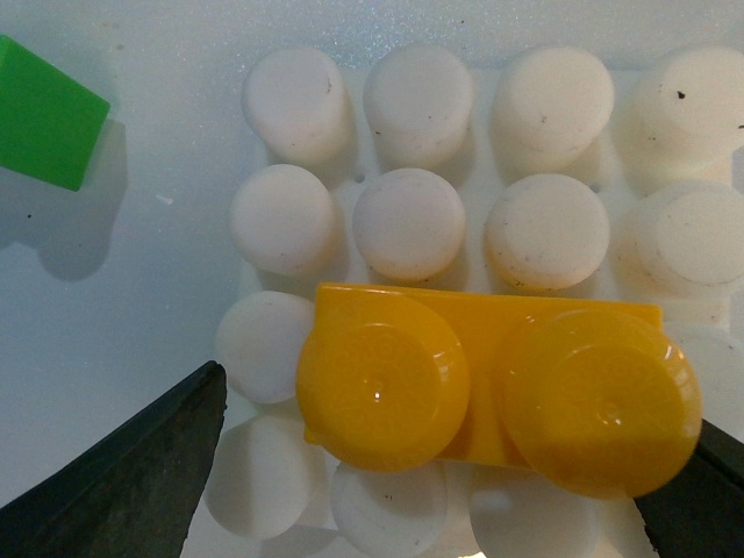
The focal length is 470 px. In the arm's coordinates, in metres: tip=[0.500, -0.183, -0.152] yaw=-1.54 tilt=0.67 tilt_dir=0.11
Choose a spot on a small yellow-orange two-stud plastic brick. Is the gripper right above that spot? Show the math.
Small yellow-orange two-stud plastic brick: pixel (494, 391)
Spot straight below the gripper: (411, 382)
Gap right in the picture: about 0.013 m
Gap up in the picture: about 0.001 m
Picture right, in the arm's axes = (cos(yaw), sin(yaw)) = (cos(-1.54), sin(-1.54)) = (0.031, -1.000)
Picture up, in the arm's axes = (-sin(yaw), cos(yaw)) = (1.000, 0.031)
Move = gap right * picture right + gap up * picture up = 0.013 * (0.031, -1.000) + 0.001 * (1.000, 0.031) = (0.001, -0.013) m
Target = tip + move = (0.500, -0.183) + (0.001, -0.013) = (0.501, -0.196) m
Distance to move = sqrt(0.001^2 + (-0.013)^2) = 0.013 m
Lined up (within 0.02 m)? 0.013 < 0.02, so yes
